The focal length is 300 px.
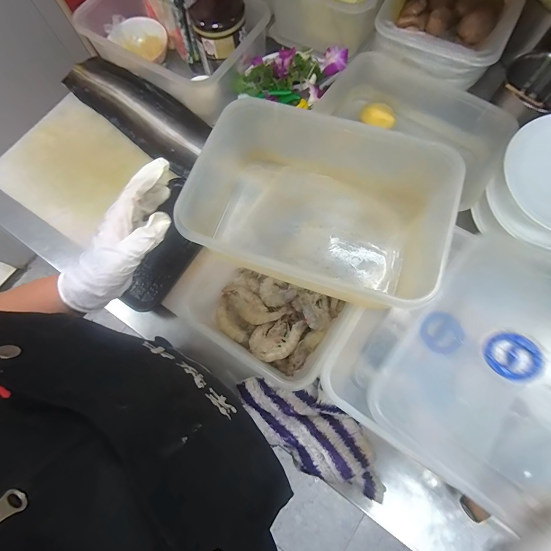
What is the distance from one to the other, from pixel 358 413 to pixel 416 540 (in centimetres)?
22.8

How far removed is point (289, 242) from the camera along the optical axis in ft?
1.46

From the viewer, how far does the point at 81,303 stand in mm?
321

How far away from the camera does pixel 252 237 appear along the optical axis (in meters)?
0.45

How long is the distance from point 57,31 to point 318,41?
3.546ft

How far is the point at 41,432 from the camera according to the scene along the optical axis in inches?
6.95

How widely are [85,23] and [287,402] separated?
818 millimetres

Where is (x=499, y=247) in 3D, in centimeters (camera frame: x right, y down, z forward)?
(30.5, -3.8, 41.1)

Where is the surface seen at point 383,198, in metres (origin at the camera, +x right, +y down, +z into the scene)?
(0.163, -0.117, 0.456)

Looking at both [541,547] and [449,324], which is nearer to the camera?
[541,547]

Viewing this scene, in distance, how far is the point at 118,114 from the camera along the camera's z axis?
62.5 cm

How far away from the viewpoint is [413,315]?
16.00 inches

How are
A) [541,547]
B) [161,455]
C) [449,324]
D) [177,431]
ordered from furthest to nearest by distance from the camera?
[449,324] > [541,547] > [177,431] > [161,455]

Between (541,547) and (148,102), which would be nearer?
(541,547)

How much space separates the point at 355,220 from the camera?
17.75 inches

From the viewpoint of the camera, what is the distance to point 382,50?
53.8 cm

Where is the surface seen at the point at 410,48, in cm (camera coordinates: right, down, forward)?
(22.8, -38.3, 51.0)

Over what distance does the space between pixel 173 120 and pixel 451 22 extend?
593 millimetres

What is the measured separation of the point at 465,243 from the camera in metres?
0.42

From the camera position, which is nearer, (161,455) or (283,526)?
(161,455)

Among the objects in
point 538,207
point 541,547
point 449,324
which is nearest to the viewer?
point 541,547

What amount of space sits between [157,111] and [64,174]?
237 mm

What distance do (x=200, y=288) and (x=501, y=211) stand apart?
473mm
